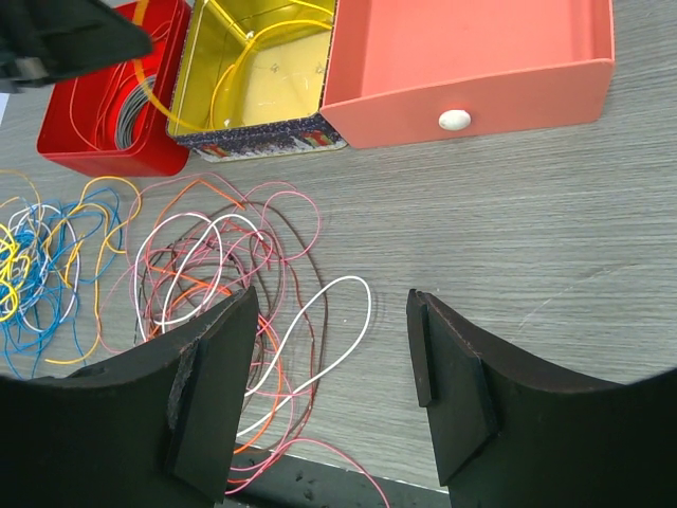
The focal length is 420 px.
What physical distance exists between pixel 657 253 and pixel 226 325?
10.33 inches

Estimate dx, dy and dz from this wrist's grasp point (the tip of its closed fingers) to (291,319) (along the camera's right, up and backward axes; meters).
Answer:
(-0.038, -0.036, -0.195)

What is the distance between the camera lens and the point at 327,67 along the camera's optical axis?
315 mm

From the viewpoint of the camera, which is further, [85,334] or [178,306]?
[85,334]

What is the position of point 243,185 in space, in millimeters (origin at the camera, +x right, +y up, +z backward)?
(-93, 66, -401)

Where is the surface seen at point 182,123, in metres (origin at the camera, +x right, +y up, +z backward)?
(-0.151, 0.125, -0.394)

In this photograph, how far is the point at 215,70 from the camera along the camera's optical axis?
43.6 cm

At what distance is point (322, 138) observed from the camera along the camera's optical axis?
0.345 m

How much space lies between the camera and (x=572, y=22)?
0.984 feet

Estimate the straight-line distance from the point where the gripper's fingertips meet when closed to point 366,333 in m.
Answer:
0.173

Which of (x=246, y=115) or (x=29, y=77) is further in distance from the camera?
(x=246, y=115)

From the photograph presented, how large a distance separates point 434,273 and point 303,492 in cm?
19.9

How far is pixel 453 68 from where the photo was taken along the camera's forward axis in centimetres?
33.3

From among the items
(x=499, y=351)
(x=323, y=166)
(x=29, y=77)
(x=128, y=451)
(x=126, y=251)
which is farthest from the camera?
(x=126, y=251)

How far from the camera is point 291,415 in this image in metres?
0.323

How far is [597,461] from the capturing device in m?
0.049

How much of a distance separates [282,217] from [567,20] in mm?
269

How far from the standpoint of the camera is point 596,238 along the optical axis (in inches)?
10.40

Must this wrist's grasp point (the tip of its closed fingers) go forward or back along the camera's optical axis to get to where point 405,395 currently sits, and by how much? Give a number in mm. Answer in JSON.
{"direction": "forward", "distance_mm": 143}

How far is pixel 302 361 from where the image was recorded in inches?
13.07

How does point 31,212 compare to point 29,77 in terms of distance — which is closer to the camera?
point 29,77

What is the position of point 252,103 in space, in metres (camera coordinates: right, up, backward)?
(-0.089, 0.152, -0.416)

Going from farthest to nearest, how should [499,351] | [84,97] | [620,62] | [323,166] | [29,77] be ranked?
[84,97], [323,166], [620,62], [29,77], [499,351]

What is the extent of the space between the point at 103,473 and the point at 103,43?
0.896 ft

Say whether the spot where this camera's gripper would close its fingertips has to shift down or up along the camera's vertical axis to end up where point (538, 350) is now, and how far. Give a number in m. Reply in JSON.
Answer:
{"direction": "down", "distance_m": 0.044}

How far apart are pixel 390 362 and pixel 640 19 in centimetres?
29.5

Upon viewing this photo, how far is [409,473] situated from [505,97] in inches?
10.08
